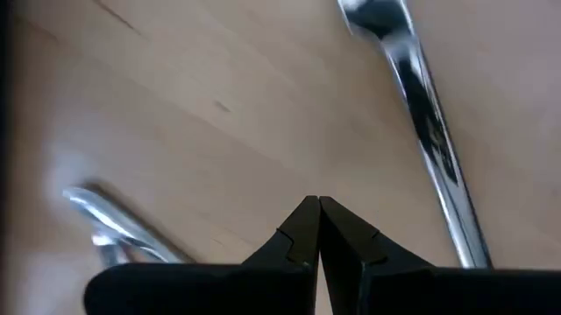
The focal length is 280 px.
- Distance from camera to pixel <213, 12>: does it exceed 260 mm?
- No
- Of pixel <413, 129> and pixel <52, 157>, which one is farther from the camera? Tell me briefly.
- That would be pixel <52, 157>.
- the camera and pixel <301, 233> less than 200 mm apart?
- Yes
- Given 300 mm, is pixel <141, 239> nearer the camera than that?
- Yes
